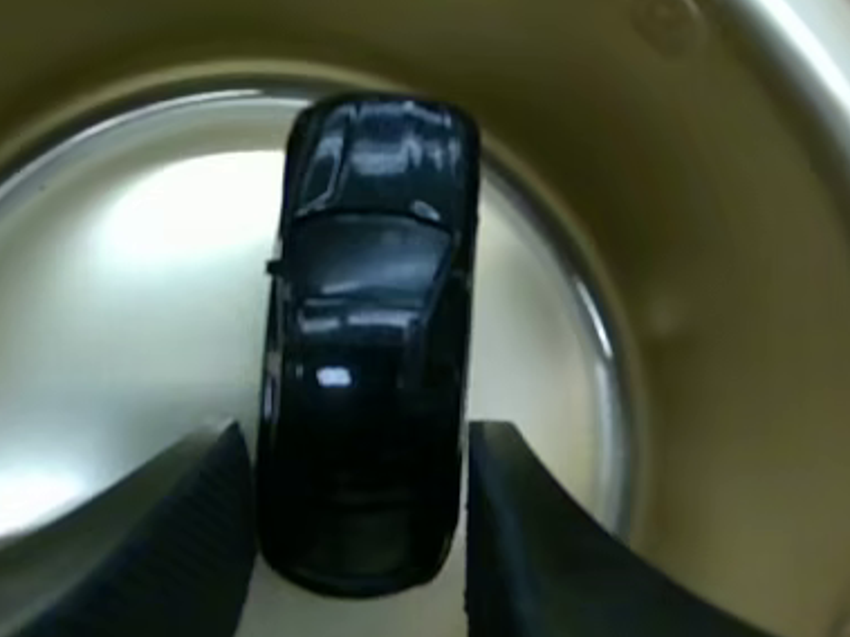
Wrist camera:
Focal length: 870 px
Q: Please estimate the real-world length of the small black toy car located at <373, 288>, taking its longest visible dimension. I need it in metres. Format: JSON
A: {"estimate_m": 0.065}
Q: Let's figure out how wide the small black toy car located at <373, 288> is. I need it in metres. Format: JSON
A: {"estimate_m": 0.025}
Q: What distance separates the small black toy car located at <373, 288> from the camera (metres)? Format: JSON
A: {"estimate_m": 0.106}
